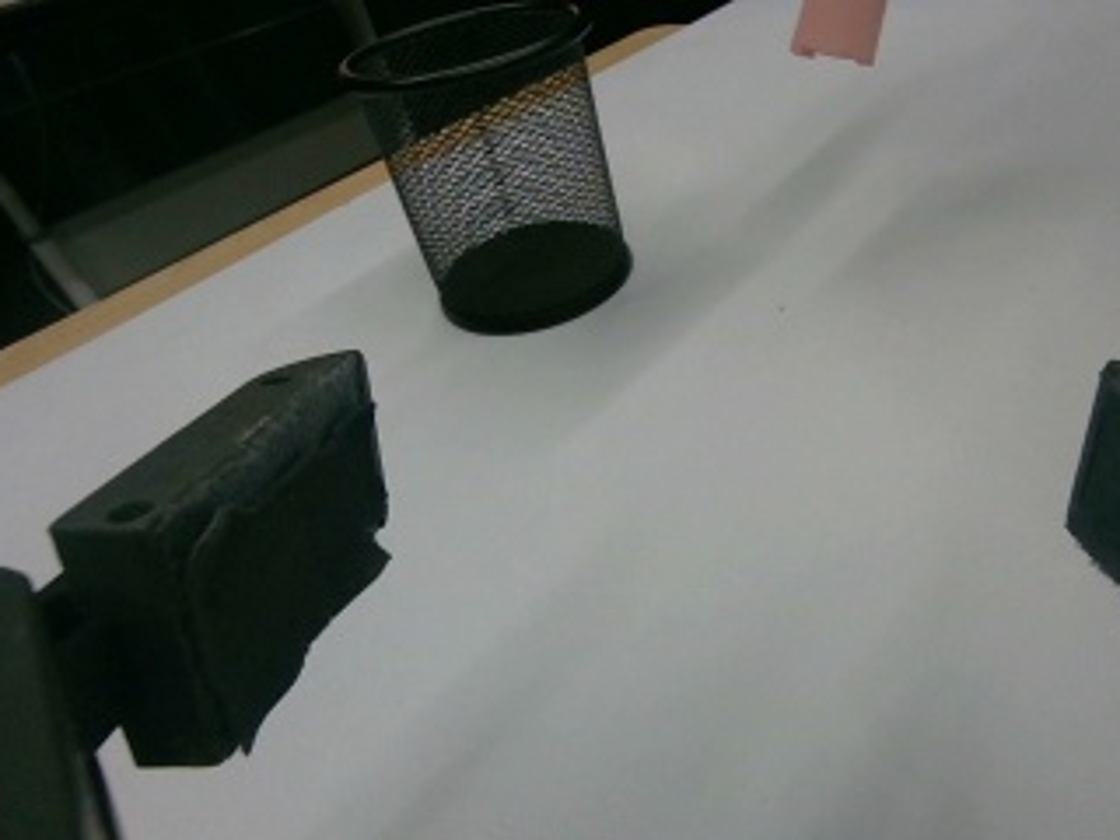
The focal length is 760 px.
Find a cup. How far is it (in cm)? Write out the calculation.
Position in the image: (498, 166)
Edge pixels: (401, 202), (600, 136)
Size in pixels = sqrt((600 - 401)^2 + (202 - 136)^2) = 210 px
Actual size ≈ 7.6 cm
Distance = focal length * actual size / size in pixels = 760 * 7.6 / 210 = 27.5 cm
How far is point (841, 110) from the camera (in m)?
0.43
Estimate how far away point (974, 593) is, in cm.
17.6
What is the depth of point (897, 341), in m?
0.26
